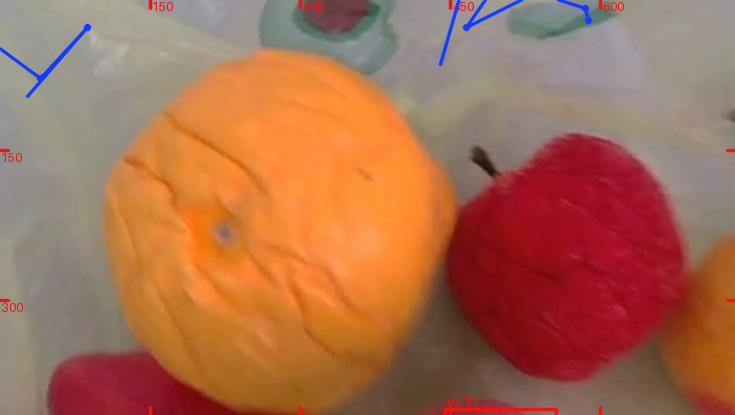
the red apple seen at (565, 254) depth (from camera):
19 centimeters
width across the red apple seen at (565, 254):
6 centimeters
